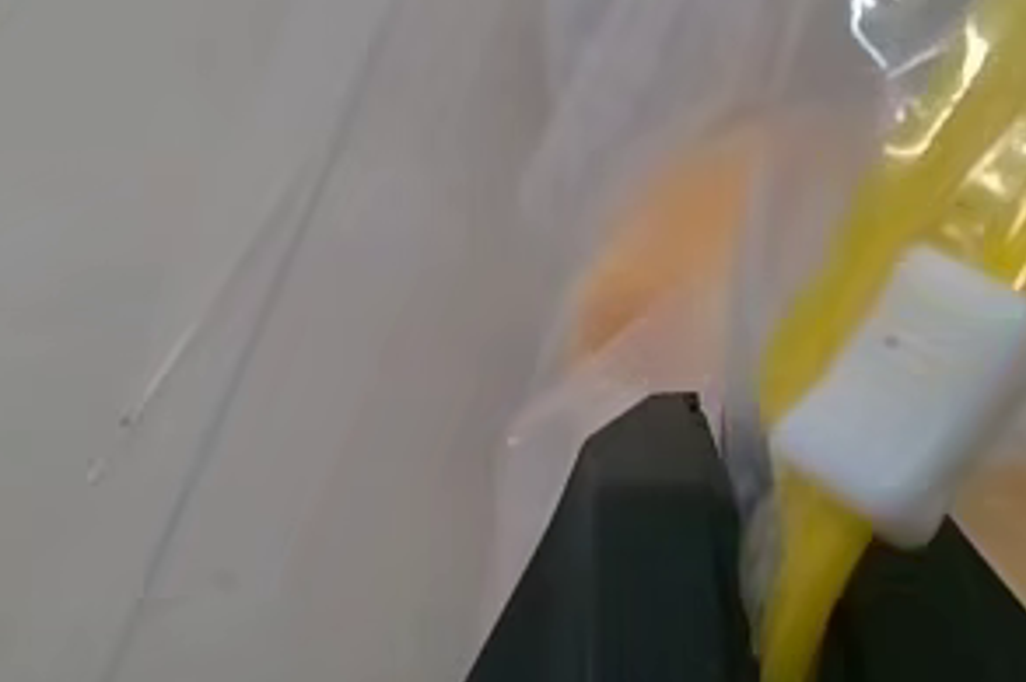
the small white slider estimated length (cm) = 1.3
the small white slider distance from viewpoint (cm) = 6.6
